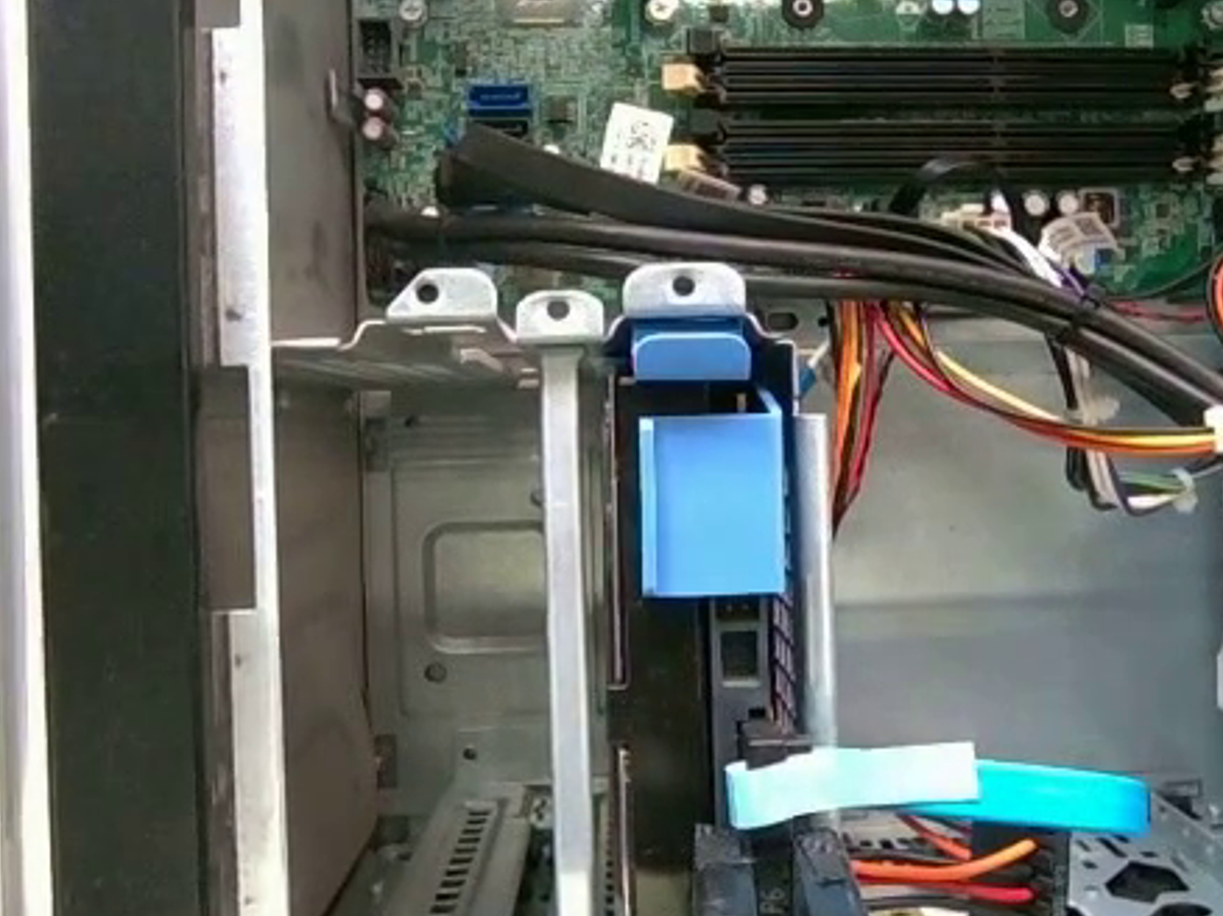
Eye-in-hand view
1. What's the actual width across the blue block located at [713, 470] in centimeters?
2.1 centimetres
